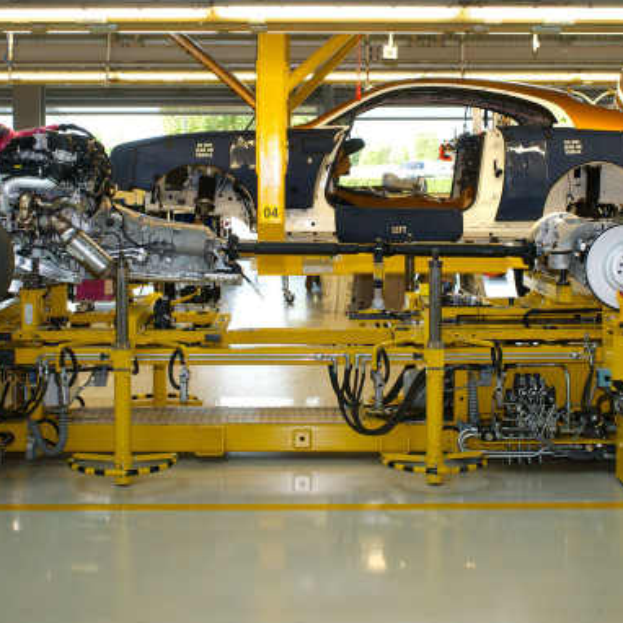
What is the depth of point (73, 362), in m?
5.078
